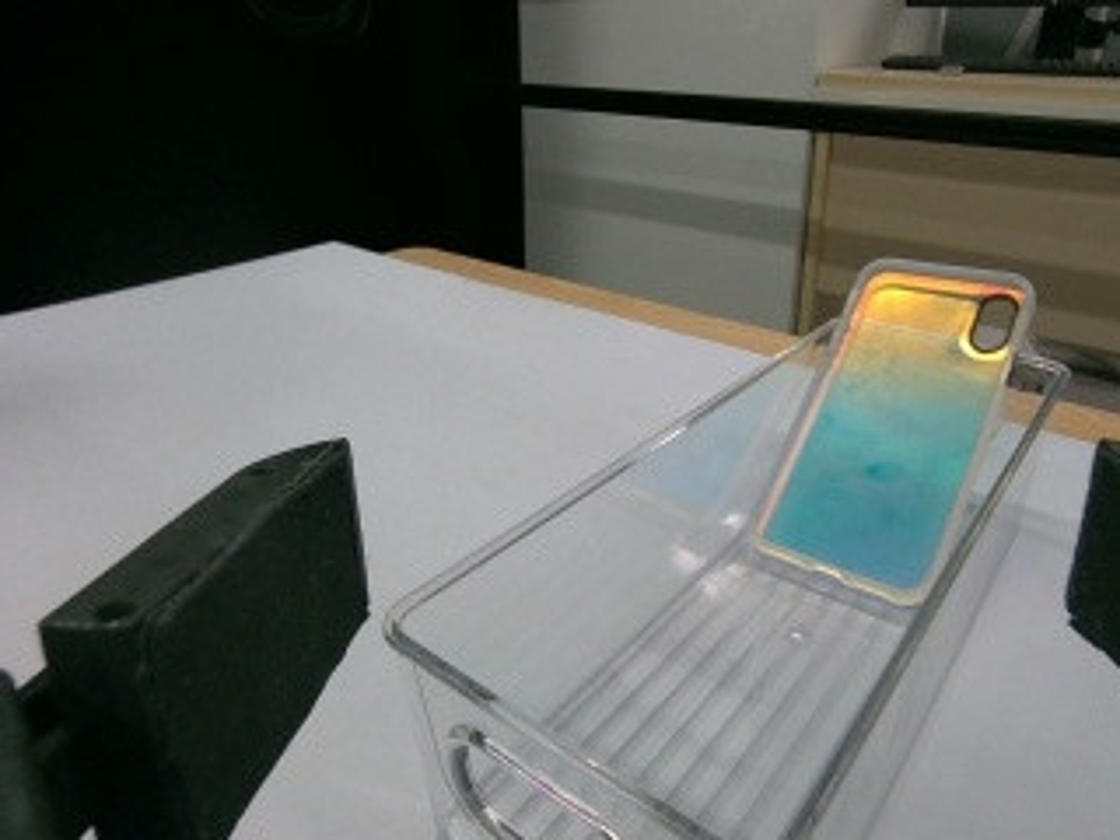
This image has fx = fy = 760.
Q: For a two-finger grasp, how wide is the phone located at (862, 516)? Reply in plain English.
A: For the phone located at (862, 516), the width is 71 millimetres.
